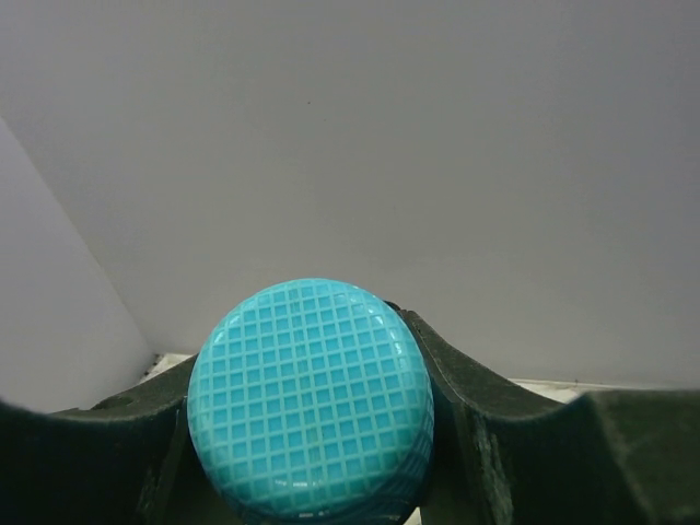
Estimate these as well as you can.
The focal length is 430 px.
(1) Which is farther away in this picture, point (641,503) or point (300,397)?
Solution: Of the pair point (641,503) and point (300,397), the one farther out is point (300,397).
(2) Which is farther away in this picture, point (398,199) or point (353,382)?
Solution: Of the pair point (398,199) and point (353,382), the one farther out is point (398,199).
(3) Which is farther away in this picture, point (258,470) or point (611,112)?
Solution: Of the pair point (258,470) and point (611,112), the one farther out is point (611,112).
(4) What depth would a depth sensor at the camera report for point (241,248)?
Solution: Measured from the camera, point (241,248) is 76.6 centimetres away.
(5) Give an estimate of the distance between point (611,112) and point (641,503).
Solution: The 3D distance between point (611,112) and point (641,503) comes to 56.5 centimetres.
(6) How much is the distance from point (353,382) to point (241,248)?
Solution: The estimated distance from point (241,248) to point (353,382) is 71.4 centimetres.
